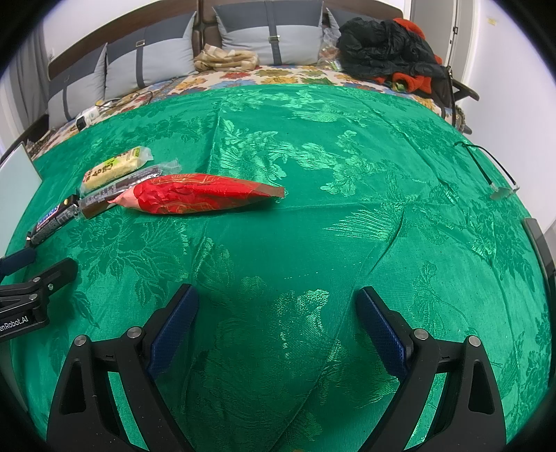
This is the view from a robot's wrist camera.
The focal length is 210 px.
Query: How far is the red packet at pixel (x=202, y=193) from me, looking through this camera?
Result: about 5.2 inches
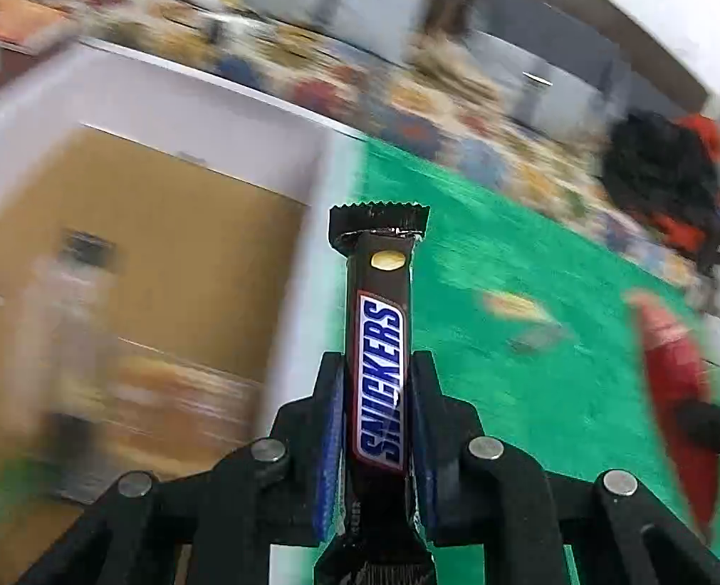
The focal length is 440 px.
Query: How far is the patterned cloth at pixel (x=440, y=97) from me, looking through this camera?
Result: about 45.5 inches
